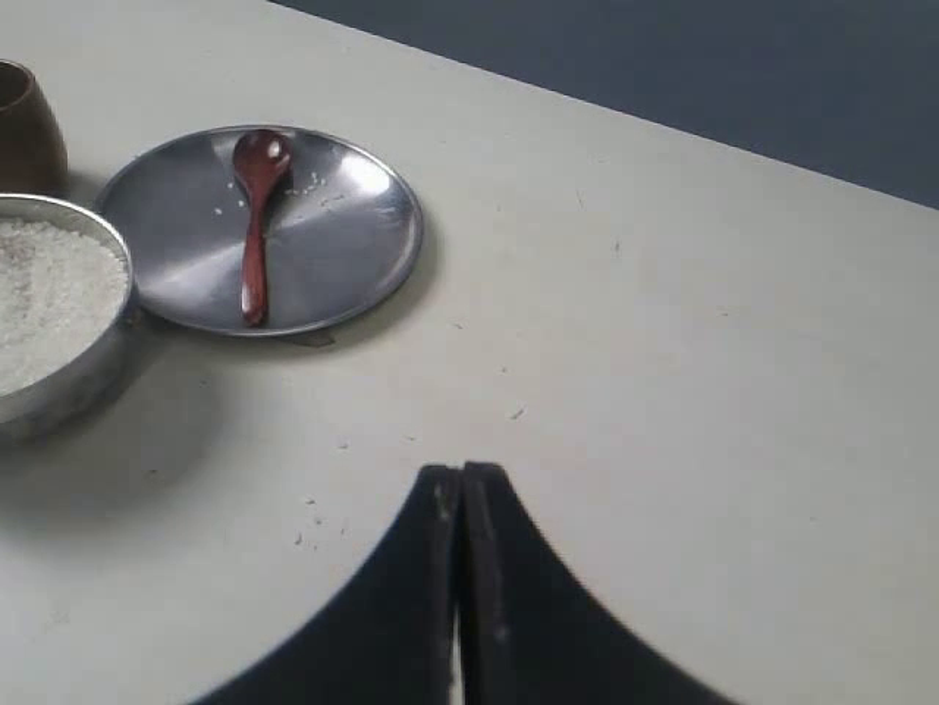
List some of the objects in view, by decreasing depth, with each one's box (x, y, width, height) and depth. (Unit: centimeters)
1. red spoon: [233, 129, 58, 197], 49.8 cm
2. gray metal plate: [97, 126, 326, 210], 47.8 cm
3. white rice: [0, 219, 128, 176], 35.9 cm
4. metal bowl: [0, 194, 136, 251], 30.9 cm

